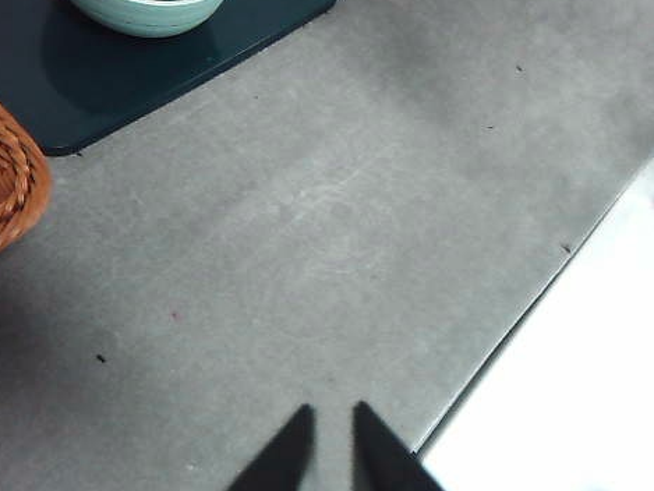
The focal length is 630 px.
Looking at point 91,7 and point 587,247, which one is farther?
point 587,247

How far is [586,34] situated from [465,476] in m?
0.41

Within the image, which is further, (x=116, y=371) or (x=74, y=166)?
(x=74, y=166)

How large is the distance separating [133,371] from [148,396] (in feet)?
0.05

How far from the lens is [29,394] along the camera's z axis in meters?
0.31

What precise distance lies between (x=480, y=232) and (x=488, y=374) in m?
0.10

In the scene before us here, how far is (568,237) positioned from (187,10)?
300 mm

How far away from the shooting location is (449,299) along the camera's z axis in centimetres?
40.4

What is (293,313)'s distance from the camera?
36.7 centimetres

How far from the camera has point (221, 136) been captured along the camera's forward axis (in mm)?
404

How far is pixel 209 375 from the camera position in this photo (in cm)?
33.6

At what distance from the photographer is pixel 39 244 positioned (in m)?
0.34

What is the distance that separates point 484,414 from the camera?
37.6 centimetres

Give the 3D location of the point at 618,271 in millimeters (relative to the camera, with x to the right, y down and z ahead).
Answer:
(212, 19, 459)

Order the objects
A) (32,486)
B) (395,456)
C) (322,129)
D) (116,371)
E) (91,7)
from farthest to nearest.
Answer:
(322,129), (91,7), (116,371), (32,486), (395,456)

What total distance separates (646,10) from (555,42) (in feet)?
0.45

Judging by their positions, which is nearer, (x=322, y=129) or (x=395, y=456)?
(x=395, y=456)

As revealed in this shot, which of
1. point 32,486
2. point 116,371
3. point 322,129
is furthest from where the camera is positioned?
point 322,129

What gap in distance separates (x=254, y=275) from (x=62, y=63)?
0.17 metres

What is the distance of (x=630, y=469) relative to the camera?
0.39 m

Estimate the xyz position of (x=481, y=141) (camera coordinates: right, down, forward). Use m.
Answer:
(0.115, -0.077, 0.474)

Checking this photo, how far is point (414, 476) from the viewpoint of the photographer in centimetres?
9.0

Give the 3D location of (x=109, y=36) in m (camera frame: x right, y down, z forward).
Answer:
(-0.136, -0.131, 0.406)
